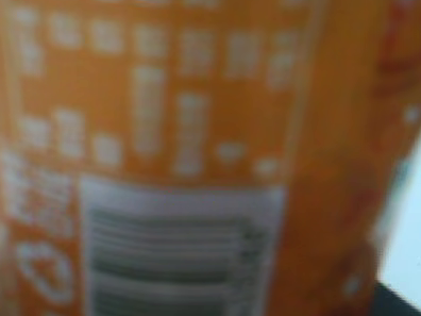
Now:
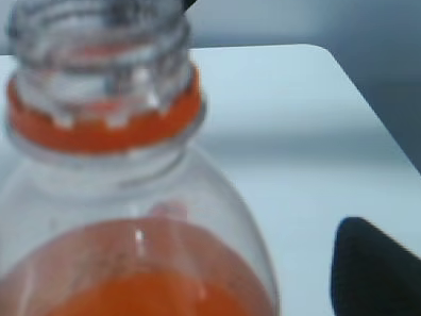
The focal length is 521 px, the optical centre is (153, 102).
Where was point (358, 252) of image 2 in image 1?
on the gripper
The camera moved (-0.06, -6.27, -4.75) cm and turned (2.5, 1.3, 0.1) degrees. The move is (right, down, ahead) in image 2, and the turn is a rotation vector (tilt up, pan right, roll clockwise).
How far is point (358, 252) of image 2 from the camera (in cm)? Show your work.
Match in image 1: it moves with the camera, so can't triangulate
Estimated depth ≈ 10.4 cm
